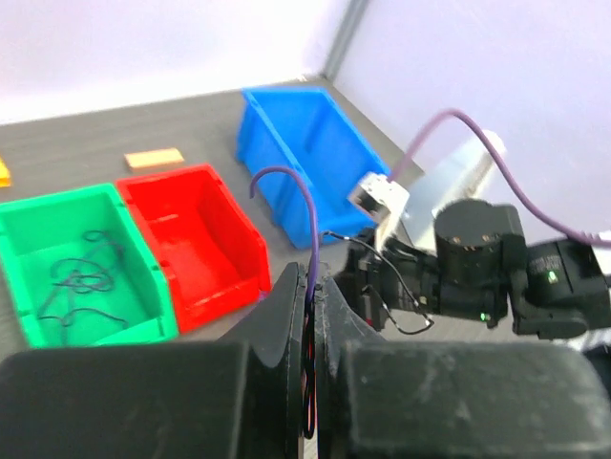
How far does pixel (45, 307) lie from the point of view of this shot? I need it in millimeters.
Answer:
431 millimeters or so.
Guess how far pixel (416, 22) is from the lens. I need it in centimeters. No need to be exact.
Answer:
That's 80 centimeters.
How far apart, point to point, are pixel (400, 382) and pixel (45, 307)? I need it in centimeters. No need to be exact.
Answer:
That's roughly 49 centimeters.
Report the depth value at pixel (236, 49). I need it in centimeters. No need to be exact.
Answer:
About 77 centimeters.
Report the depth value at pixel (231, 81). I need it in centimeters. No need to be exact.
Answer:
About 82 centimeters from the camera.
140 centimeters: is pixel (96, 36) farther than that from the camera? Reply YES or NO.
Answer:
NO.
